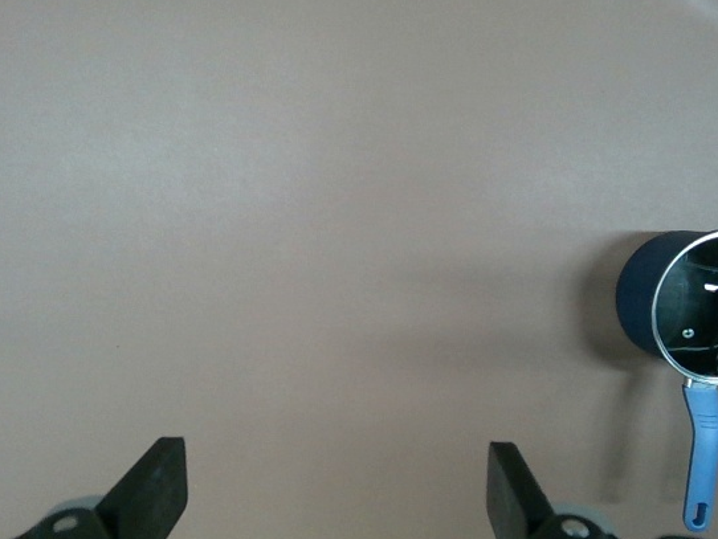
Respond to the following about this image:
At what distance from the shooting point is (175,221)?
59.6 centimetres

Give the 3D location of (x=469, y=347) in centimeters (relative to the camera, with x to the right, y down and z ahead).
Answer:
(13.6, 9.6, 62.6)

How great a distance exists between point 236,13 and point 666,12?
50.0cm

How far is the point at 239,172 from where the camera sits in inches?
23.38

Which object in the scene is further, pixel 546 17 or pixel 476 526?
pixel 476 526

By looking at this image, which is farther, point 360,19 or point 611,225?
point 611,225

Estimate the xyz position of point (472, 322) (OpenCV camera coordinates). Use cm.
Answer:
(13.8, 6.5, 62.4)

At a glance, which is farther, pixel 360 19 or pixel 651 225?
pixel 651 225

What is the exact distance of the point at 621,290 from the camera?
0.61 meters

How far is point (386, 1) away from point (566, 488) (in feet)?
2.08

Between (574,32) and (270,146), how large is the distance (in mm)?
377

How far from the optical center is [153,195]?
59.2cm

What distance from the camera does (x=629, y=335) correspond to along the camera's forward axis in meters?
0.61

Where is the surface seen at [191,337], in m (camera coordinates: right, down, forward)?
(-0.198, 0.080, 0.611)

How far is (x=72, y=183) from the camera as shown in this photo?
0.59 metres

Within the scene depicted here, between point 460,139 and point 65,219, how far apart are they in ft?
1.52

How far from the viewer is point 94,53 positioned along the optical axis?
0.57 m

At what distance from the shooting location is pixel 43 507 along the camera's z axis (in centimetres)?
62.4

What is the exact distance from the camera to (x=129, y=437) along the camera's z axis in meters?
0.62

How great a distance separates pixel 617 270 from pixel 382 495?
407mm

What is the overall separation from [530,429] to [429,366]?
0.512 feet
